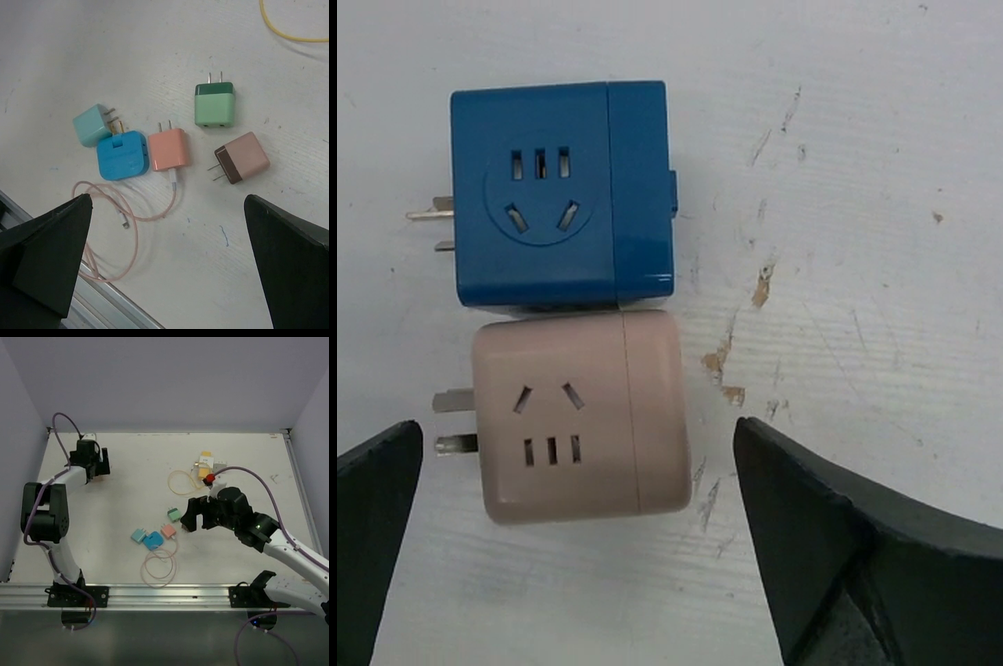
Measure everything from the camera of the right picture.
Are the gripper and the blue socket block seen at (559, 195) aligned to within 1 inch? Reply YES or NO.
NO
